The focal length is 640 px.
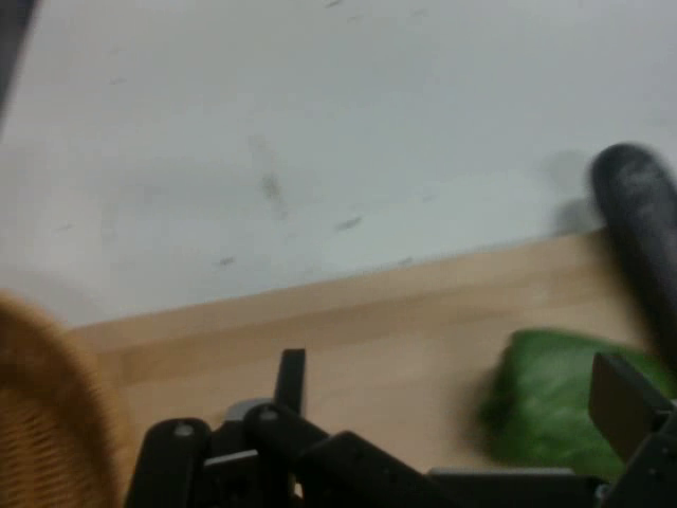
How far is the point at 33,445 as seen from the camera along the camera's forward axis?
360 mm

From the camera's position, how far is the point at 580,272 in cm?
38.3

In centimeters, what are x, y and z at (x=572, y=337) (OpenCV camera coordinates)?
(11.2, 4.0, 30.8)

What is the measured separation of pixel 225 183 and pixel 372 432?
0.21 metres

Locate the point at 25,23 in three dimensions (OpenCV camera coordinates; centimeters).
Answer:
(-27.1, -19.9, 55.8)

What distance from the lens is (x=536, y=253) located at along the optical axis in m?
0.39

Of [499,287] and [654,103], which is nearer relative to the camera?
[499,287]

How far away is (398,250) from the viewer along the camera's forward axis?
420 millimetres

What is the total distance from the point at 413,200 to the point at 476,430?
0.16 metres

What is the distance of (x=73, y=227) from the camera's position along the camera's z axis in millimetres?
453

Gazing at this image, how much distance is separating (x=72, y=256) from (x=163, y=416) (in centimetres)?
14.3

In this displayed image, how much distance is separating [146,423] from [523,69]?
0.36 m

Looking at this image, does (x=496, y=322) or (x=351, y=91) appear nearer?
(x=496, y=322)

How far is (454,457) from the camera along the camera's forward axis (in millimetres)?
346

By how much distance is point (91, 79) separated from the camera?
51.7 cm

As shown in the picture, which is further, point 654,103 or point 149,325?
point 654,103

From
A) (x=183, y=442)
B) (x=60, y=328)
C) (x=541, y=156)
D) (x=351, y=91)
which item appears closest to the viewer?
(x=183, y=442)

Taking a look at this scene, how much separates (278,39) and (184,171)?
140 mm

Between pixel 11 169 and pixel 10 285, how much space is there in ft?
0.32

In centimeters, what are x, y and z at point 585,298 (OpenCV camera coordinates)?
(14.4, 2.7, 37.6)

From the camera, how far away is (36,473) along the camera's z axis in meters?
0.35

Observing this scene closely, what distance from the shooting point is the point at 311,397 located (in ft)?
1.20

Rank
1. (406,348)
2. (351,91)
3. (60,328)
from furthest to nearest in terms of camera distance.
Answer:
(351,91), (406,348), (60,328)
